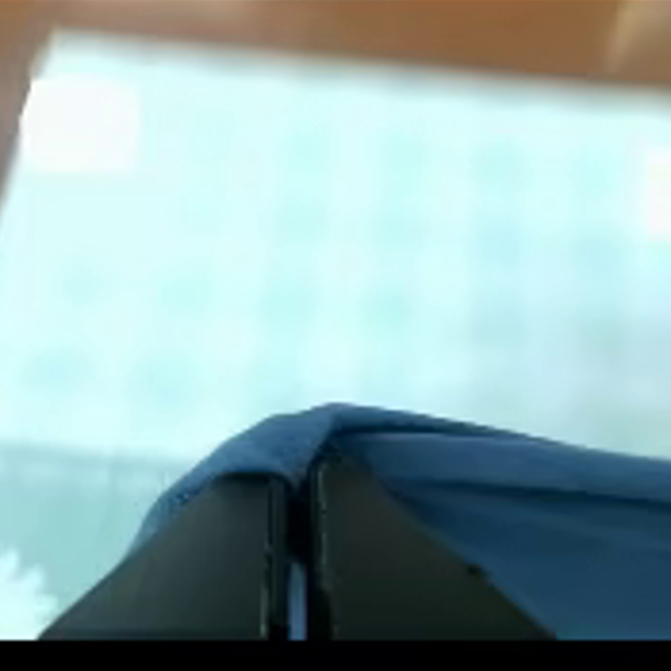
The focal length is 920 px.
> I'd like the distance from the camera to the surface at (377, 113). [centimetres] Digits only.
68.1
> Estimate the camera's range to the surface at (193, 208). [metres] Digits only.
0.643
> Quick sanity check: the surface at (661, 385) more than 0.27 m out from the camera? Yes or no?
yes
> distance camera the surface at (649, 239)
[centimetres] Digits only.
64.2
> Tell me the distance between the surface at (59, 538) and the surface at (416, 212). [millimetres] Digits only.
319
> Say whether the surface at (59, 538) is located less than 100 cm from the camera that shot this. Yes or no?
yes
